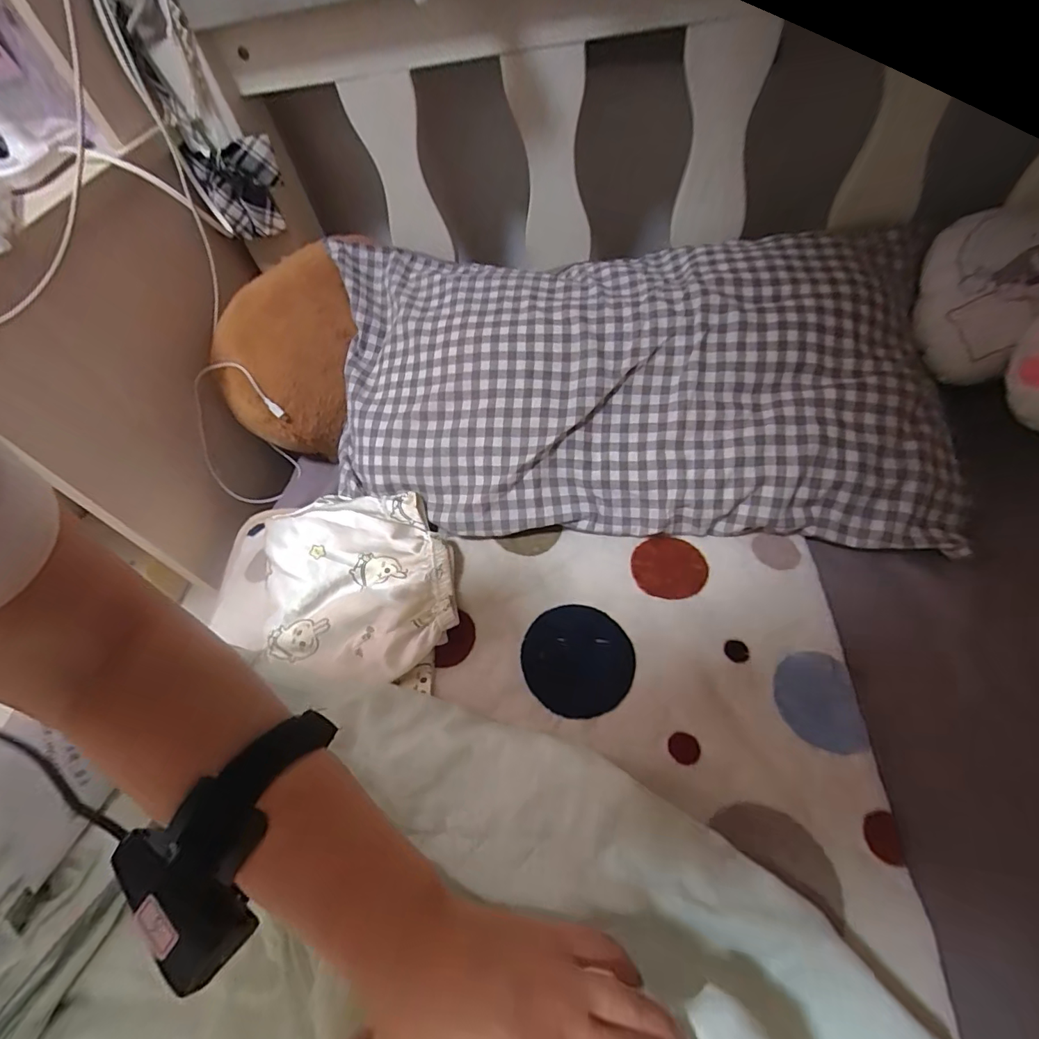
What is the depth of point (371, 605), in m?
0.504
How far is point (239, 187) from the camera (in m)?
0.618
